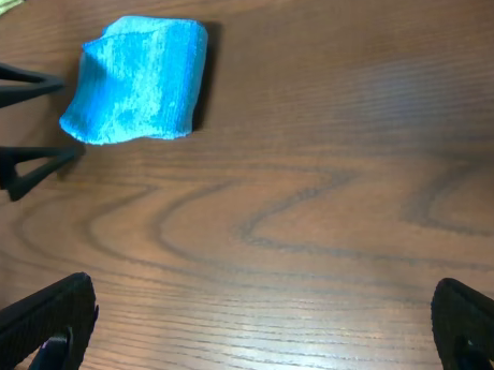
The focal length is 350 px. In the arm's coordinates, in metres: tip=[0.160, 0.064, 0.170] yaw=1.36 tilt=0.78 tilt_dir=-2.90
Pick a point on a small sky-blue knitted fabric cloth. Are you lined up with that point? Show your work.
Small sky-blue knitted fabric cloth: pixel (132, 103)
Going straight down, the gripper lands at: (358, 280)
Offset right in the picture ≈ -0.199 m
Offset up in the picture ≈ 0.163 m
Picture right, in the arm's axes = (cos(yaw), sin(yaw)) = (cos(1.36), sin(1.36)) = (0.209, 0.978)
Picture up, in the arm's axes = (-sin(yaw), cos(yaw)) = (-0.978, 0.209)
Move = offset right * picture right + offset up * picture up = -0.199 * (0.209, 0.978) + 0.163 * (-0.978, 0.209) = (-0.201, -0.161) m
New position = tip + move = (0.160, 0.064) + (-0.201, -0.161) = (-0.041, -0.097) m
Distance to move = sqrt((-0.201)^2 + (-0.161)^2) = 0.258 m
Lined up (within 0.02 m)? 0.258 >= 0.02, so no
